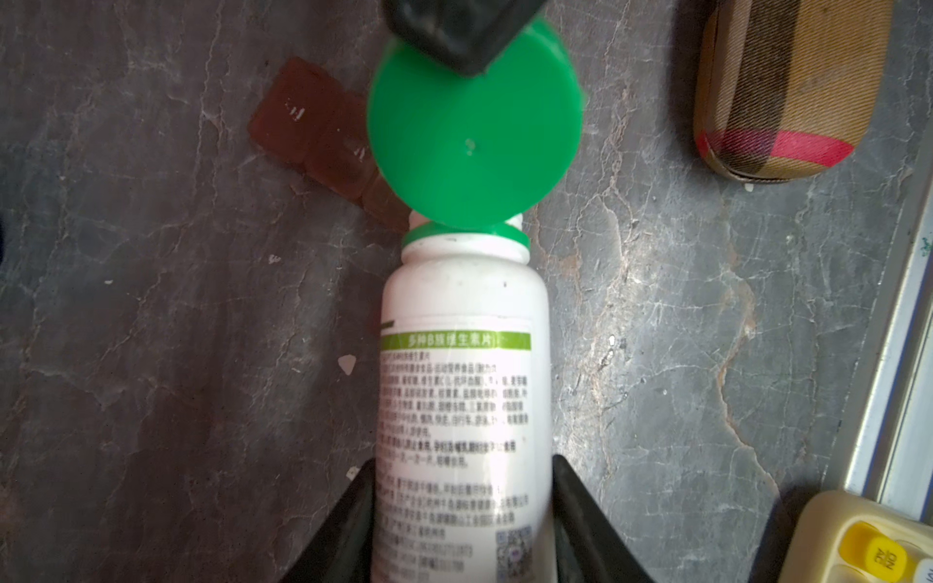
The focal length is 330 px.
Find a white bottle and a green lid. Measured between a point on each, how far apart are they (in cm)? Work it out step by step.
White bottle: pixel (464, 519), depth ≈ 6.8 cm
Green lid: pixel (474, 142), depth ≈ 6.0 cm
Gap across the image ≈ 6.9 cm
Depth gap = 6.8 − 6.0 = 0.8 cm
Total distance = √(gap across the image² + depth gap²) = √(6.9² + 0.8²) = 6.9 cm
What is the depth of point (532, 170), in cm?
6.4
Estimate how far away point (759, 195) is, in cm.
16.5
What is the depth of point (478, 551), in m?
0.07
